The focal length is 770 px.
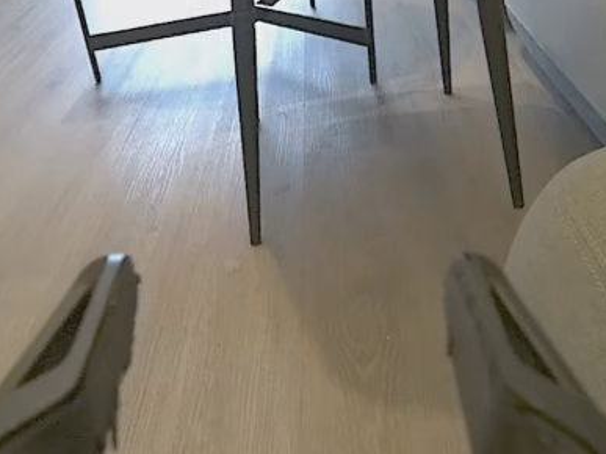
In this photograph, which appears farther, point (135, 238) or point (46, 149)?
point (46, 149)

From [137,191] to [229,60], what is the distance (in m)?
0.67

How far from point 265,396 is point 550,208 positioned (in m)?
0.46

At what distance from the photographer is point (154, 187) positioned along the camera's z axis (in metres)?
1.36

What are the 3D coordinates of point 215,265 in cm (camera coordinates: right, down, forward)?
(-12.6, 5.4, 111.4)

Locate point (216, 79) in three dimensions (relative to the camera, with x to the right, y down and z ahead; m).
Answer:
(-0.205, -0.350, 1.797)

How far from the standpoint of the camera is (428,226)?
3.663 feet

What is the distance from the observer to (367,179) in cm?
125.8

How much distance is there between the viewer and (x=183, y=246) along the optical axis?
3.846 feet

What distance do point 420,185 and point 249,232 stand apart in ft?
0.94

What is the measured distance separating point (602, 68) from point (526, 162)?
214 mm

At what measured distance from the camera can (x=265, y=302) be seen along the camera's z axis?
1.02 m

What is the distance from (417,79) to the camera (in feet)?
5.24

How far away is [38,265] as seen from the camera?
119.0cm

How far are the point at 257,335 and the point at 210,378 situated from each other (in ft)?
0.28

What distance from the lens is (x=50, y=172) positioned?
4.847 feet

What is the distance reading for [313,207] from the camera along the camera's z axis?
1.21 m

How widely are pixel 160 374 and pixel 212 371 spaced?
2.46 inches

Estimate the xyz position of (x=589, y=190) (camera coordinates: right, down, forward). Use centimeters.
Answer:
(18.0, -2.4, 49.1)
